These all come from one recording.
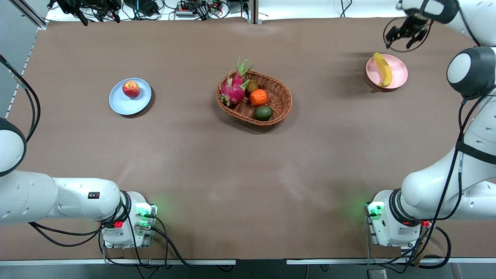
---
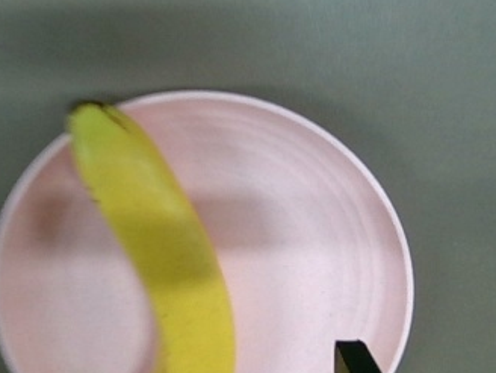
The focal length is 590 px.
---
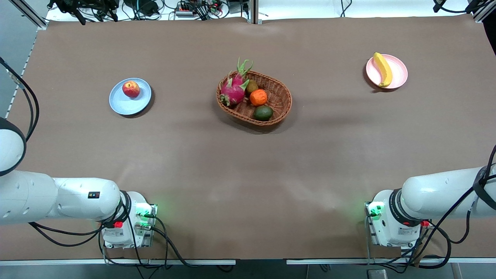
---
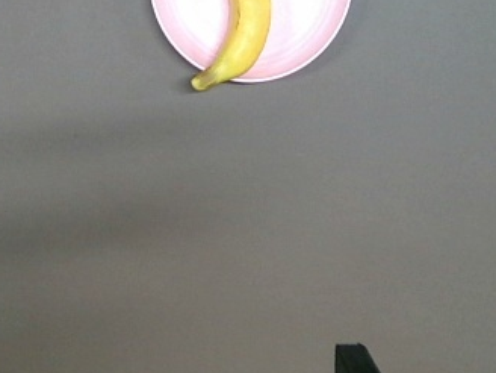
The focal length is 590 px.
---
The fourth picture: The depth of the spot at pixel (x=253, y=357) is 27 inches.
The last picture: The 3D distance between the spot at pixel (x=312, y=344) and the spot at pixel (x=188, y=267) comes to 7 inches.
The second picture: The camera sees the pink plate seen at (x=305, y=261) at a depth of 11 inches.
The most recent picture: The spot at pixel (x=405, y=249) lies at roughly 26 inches from the camera.
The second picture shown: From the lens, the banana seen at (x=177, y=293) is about 10 inches away.
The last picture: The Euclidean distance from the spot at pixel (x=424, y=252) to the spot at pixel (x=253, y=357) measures 9 inches.
